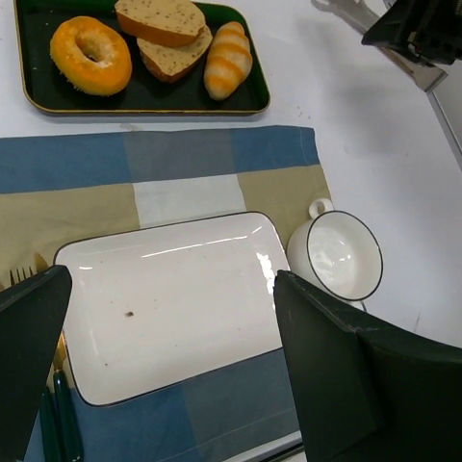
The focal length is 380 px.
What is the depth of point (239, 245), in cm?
42.9
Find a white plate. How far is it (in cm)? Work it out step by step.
Pixel: (172, 305)
Edge pixels: (162, 226), (190, 377)
Span in the image = √((190 − 162)² + (377 − 226)²) = 154 px
Actual span ≈ 15.5 cm
Distance = focal length × actual span / span in the image = 380 × 15.5 / 154 = 38.2 cm
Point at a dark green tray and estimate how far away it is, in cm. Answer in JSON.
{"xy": [51, 93], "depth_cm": 43.1}
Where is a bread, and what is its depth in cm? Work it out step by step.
Pixel: (168, 23)
Edge pixels: (119, 23), (204, 23)
Span in the image = 204 − 119 = 85 px
Actual span ≈ 10.5 cm
Distance = focal length × actual span / span in the image = 380 × 10.5 / 85 = 46.9 cm
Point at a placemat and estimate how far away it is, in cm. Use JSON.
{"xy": [12, 197], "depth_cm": 37.4}
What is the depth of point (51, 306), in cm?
12.4
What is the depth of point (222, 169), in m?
0.471
